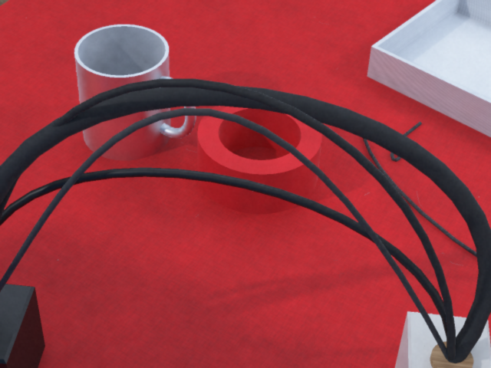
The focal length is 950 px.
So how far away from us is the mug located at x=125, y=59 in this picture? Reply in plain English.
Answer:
The depth is 93.0 cm.
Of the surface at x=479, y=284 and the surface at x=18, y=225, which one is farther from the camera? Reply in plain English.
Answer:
The surface at x=18, y=225, by depth.
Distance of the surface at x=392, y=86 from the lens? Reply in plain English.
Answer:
About 100.7 cm from the camera.
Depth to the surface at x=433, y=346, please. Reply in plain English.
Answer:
I'd say 65.2 cm.
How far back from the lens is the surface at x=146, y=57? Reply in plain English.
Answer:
92.3 cm from the camera.
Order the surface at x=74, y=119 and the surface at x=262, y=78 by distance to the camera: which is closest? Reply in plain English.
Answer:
Should be the surface at x=74, y=119.
